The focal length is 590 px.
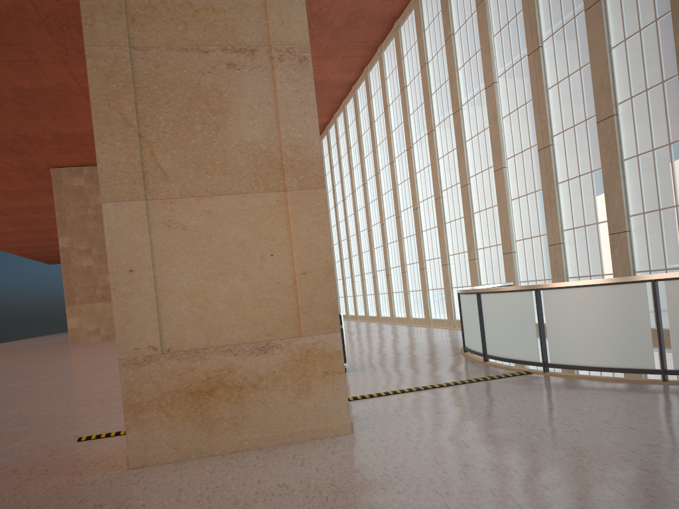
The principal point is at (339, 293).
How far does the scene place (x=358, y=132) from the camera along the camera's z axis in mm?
43723

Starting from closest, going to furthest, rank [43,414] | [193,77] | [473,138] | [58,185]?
1. [193,77]
2. [43,414]
3. [473,138]
4. [58,185]

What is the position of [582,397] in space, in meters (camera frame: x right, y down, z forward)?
(3.77, 1.62, 9.10)

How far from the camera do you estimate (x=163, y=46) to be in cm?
797

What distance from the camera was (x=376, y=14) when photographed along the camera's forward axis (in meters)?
32.9

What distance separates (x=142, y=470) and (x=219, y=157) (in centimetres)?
429

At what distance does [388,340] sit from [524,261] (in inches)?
251

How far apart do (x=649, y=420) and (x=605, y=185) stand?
1269 cm

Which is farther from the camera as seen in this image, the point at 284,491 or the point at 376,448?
the point at 376,448

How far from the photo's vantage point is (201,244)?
801cm

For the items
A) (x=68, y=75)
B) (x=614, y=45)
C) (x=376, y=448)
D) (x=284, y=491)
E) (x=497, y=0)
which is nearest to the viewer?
(x=284, y=491)

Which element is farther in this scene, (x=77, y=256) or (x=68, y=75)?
(x=77, y=256)

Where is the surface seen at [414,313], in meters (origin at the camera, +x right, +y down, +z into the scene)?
(4.67, 1.29, 36.40)

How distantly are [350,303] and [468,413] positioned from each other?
1708 inches

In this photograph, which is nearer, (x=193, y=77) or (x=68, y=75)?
(x=193, y=77)

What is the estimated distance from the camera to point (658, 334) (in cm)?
951

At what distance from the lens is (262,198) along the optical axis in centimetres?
822

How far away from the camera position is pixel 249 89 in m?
8.21

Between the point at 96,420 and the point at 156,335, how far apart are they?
501 cm

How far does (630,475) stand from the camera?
552 centimetres

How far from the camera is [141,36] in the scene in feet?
25.9

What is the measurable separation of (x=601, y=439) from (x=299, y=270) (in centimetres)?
438

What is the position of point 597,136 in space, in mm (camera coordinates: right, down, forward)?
(8147, -4939, 18556)
